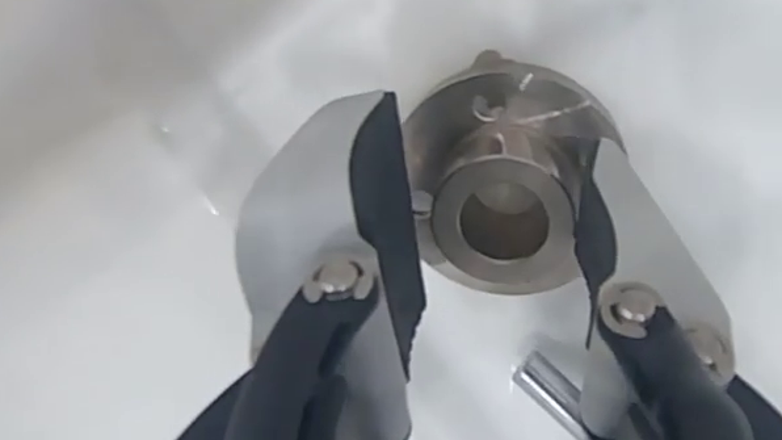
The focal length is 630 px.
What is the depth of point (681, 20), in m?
0.13
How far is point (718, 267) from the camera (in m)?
0.15
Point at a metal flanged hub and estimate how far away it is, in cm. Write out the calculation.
Position in the image: (493, 138)
Endpoints: (463, 282), (535, 66)
Size in the image = √((535 - 463)² + (282 - 66)²) = 228 px
Actual size ≈ 4.7 cm
Depth = focal length · actual size / size in the image = 630 · 4.7 / 228 = 13.0 cm
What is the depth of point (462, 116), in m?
0.13
